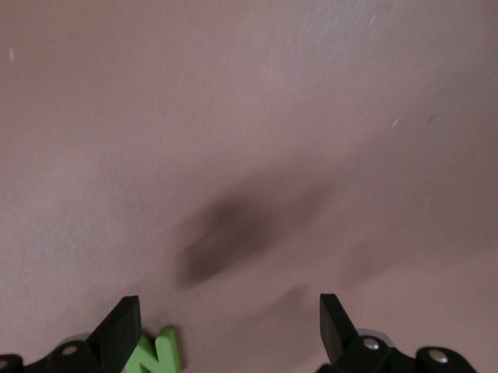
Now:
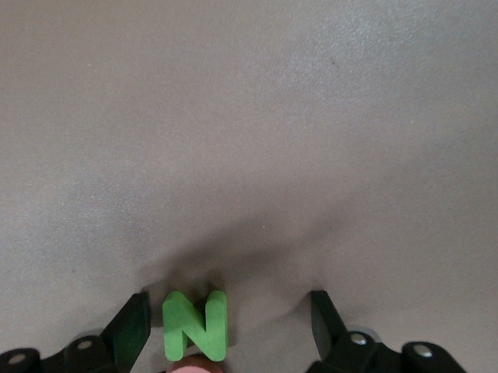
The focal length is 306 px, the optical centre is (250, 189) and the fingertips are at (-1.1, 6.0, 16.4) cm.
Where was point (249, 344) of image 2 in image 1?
[200, 366]
